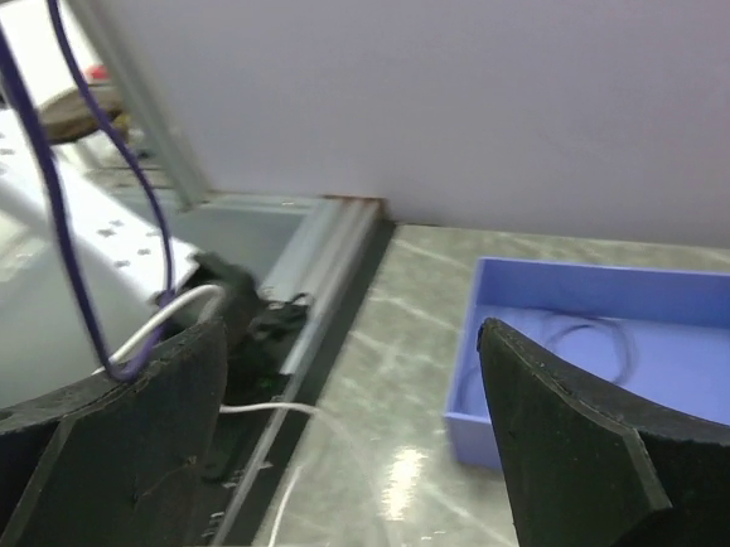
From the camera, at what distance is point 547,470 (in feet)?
0.30

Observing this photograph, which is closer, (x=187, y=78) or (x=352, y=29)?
(x=352, y=29)

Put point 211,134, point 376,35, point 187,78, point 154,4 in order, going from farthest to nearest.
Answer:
point 211,134
point 187,78
point 154,4
point 376,35

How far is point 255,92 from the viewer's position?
61.3cm

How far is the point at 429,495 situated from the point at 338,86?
0.43m

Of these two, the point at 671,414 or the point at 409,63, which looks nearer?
the point at 671,414

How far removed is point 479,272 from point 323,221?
274 mm

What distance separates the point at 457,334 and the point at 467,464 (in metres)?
0.13

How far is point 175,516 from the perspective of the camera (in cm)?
10.9

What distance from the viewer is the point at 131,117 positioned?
2.214ft

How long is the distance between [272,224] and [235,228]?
2.24 inches

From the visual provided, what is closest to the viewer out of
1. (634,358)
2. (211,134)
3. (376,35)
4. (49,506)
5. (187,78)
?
(49,506)

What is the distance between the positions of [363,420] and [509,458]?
352 mm

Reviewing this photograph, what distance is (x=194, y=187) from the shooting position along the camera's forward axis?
753 millimetres

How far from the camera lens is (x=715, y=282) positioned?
1.316 feet

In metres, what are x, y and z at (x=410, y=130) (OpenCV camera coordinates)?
(0.053, -0.166, 0.573)

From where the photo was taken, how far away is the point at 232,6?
54.1 cm

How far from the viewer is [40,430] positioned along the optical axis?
0.217 feet

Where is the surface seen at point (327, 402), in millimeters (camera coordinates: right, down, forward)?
(-36, 123, 475)

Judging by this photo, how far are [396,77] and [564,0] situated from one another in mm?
179

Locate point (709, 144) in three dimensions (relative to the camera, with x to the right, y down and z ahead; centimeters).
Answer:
(32.7, -12.3, 46.1)

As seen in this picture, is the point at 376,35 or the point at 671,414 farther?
the point at 376,35

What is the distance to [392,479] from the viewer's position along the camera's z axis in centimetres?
41.0
